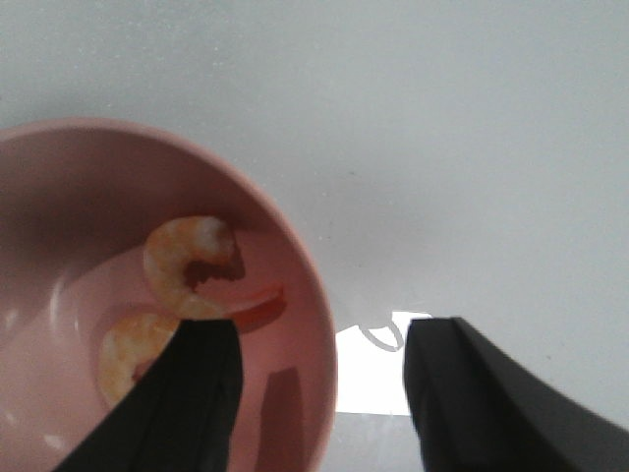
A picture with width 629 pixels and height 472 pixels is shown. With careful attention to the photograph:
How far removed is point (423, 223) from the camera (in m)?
0.193

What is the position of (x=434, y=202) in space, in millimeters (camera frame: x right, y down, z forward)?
(49, -9, 193)

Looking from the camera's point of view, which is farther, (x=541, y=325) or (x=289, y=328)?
(x=541, y=325)

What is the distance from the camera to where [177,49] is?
0.186 metres

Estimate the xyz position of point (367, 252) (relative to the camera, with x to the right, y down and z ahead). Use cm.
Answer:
(2.2, 1.1, 19.2)

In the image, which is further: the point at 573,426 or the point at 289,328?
the point at 289,328

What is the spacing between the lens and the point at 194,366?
92 mm

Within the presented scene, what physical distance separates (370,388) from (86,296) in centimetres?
11.4

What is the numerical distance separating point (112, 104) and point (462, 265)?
15.0 centimetres

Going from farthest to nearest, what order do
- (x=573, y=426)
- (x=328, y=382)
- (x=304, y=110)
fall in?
(x=304, y=110) > (x=328, y=382) > (x=573, y=426)

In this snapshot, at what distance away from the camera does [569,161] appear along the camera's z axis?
0.637 feet

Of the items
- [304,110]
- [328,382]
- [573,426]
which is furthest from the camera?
[304,110]

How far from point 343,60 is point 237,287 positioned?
0.096 meters

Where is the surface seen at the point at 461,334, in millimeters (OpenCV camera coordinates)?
(31, 23, 102)

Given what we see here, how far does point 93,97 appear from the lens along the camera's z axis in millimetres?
186

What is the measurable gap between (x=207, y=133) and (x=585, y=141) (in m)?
0.149

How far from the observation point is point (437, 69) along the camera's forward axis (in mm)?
191

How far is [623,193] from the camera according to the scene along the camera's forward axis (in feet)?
0.641

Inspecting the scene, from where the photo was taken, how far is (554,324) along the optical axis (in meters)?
0.196

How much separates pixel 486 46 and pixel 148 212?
143mm

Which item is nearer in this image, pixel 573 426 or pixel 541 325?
pixel 573 426

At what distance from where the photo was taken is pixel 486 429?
79 millimetres
